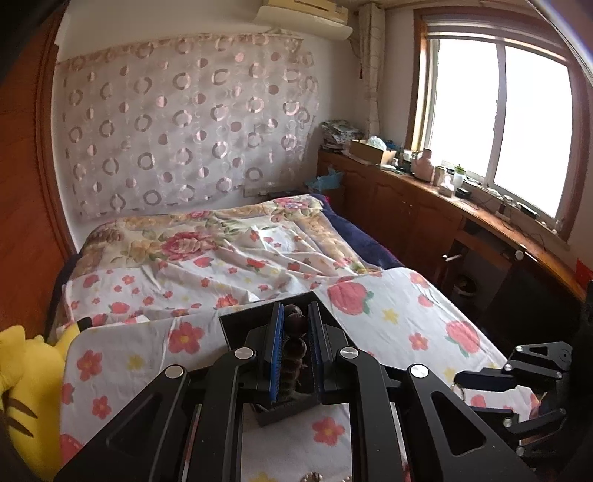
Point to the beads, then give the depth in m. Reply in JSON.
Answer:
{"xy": [294, 345], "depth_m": 0.122}

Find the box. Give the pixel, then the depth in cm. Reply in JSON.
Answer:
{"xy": [236, 326], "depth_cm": 25.9}

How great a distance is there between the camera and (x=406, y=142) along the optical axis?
5.357 feet

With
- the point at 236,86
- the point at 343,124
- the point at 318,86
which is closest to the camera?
the point at 236,86

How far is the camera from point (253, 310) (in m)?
0.266

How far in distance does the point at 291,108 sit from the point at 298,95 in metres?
0.148

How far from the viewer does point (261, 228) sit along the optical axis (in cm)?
110.8

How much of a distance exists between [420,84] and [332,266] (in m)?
1.778

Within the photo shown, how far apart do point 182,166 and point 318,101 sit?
136.3 cm

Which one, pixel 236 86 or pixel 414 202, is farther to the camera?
pixel 236 86

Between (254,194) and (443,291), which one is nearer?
(443,291)

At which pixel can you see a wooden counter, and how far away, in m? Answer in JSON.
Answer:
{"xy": [445, 208], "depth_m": 1.122}

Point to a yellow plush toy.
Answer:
[26, 373]

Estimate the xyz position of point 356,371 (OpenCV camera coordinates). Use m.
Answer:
(0.021, 0.041, 0.069)

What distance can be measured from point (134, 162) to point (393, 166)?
6.802ft

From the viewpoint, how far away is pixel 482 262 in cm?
119.0

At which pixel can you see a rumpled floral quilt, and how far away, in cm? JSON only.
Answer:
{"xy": [222, 245], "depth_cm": 94.5}

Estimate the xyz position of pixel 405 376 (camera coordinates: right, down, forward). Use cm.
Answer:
(4.0, 4.6, 6.8)

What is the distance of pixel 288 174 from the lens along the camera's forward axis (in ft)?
6.805

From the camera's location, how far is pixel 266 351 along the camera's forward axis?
0.080 metres

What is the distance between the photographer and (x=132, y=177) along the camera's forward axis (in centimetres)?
143.2

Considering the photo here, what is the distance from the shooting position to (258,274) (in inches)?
31.50
